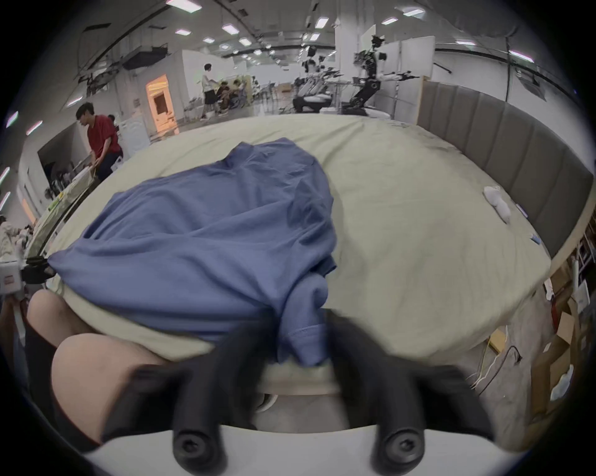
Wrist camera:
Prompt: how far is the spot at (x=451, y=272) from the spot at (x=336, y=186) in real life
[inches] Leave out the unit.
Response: 8.7

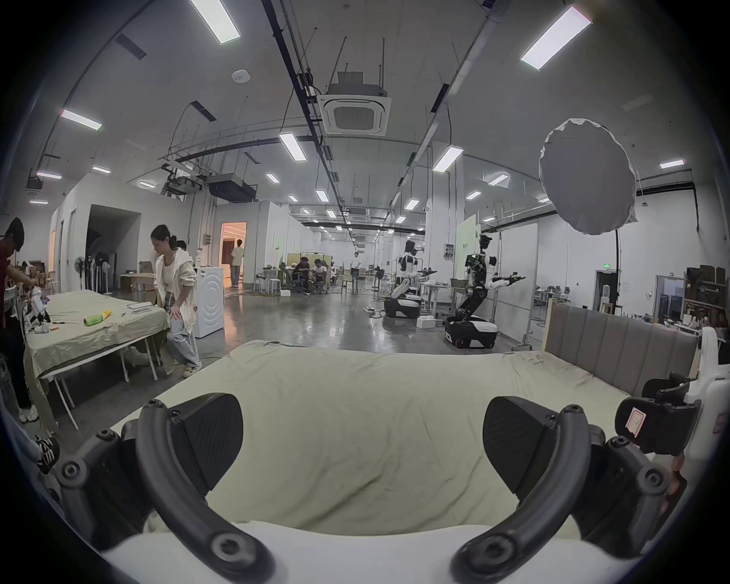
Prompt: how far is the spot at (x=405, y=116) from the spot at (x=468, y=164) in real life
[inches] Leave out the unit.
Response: 124.5

